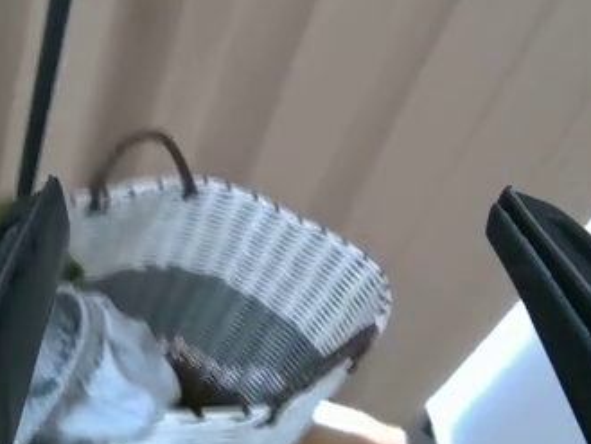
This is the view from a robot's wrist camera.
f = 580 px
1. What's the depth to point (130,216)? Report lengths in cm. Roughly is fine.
68 cm
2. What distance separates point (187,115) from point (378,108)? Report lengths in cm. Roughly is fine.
27 cm
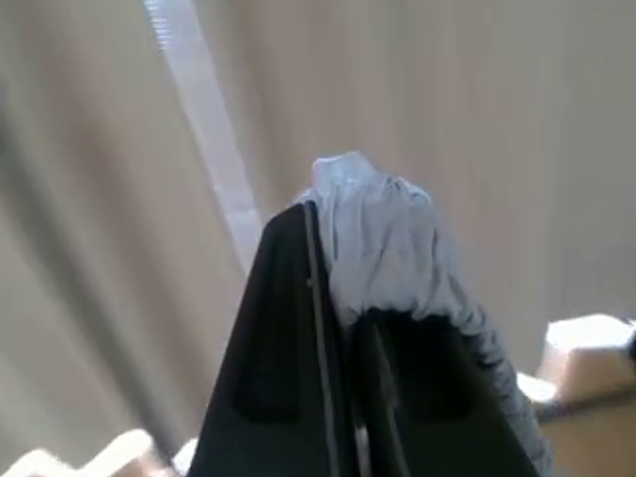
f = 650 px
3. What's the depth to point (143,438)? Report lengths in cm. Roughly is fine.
111 cm
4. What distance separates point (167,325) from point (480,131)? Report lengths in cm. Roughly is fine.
53 cm
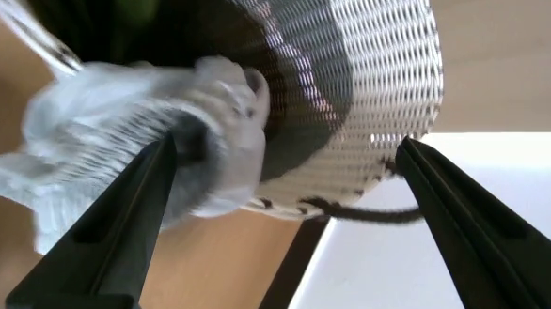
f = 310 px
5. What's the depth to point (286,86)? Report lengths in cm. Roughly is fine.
66 cm
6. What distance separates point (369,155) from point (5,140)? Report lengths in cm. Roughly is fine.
59 cm
